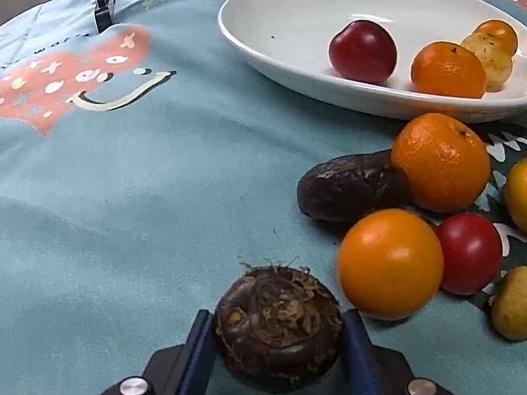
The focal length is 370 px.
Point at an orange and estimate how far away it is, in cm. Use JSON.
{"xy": [390, 257], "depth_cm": 10.6}
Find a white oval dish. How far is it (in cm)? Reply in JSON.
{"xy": [284, 21], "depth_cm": 27.3}
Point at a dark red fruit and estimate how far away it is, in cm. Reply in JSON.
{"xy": [364, 48], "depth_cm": 18.3}
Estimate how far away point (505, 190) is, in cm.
14.5
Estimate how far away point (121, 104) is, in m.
0.218
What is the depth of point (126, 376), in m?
0.117
